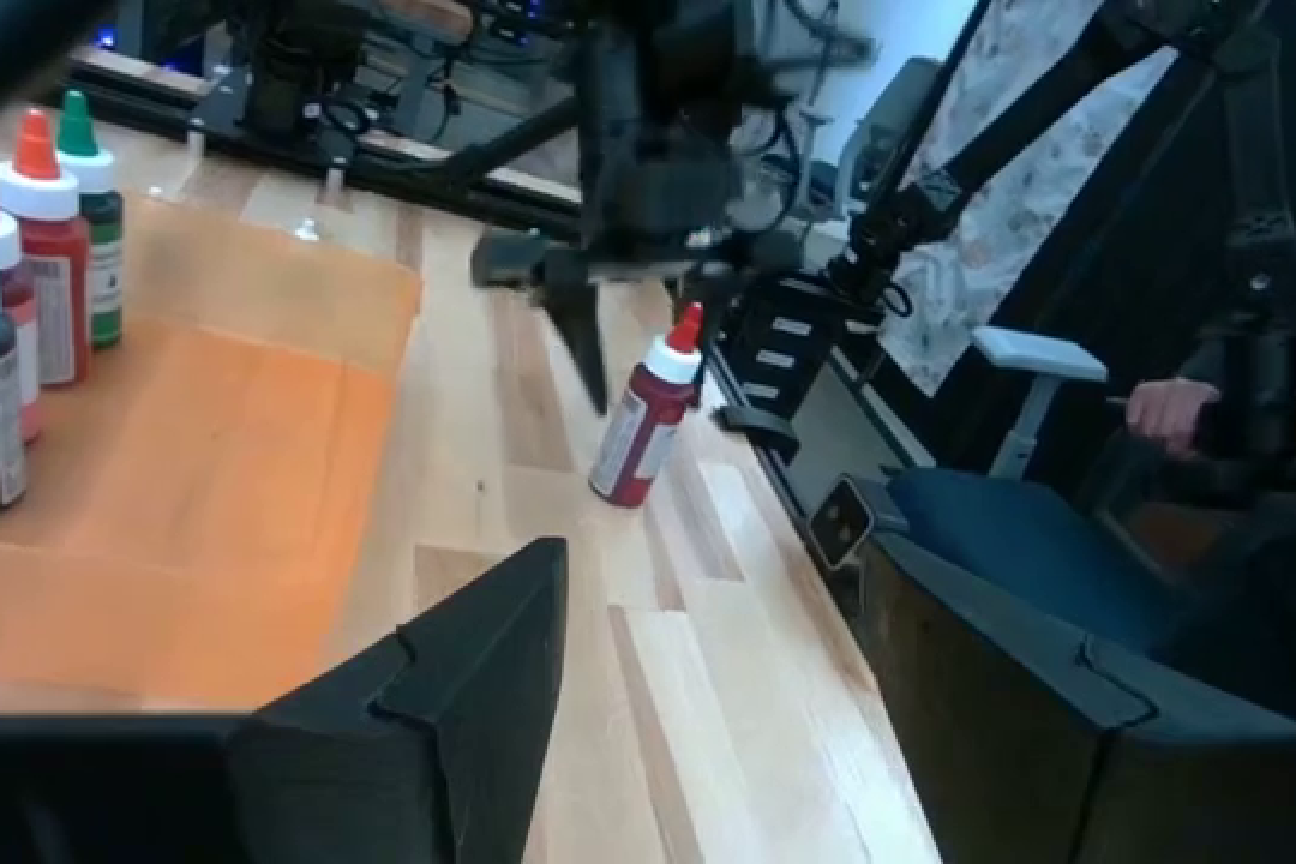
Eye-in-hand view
longest side of the red-labelled bottle @ (658, 392) - 12 cm
the orange-tipped bottle @ (34, 183) → the red-labelled bottle @ (658, 392) length - 28 cm
the red-labelled bottle @ (658, 392) width - 3 cm
distance from camera to the red-labelled bottle @ (658, 392) - 41 cm
